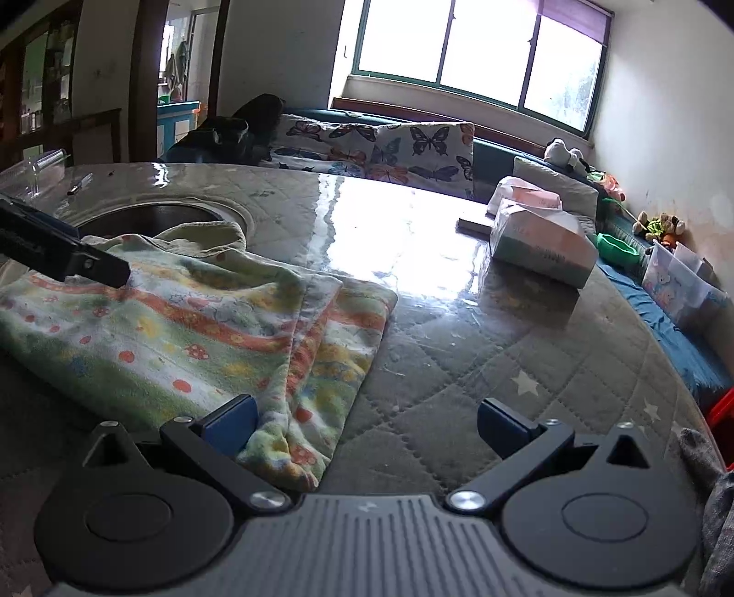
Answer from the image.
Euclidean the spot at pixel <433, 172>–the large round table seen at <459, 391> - 68.8in
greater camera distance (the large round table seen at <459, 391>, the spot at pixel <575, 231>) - the spot at pixel <575, 231>
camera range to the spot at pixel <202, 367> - 6.4in
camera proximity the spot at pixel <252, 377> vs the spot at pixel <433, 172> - the spot at pixel <252, 377>
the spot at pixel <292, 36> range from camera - 59.6in
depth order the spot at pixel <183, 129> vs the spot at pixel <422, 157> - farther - the spot at pixel <183, 129>
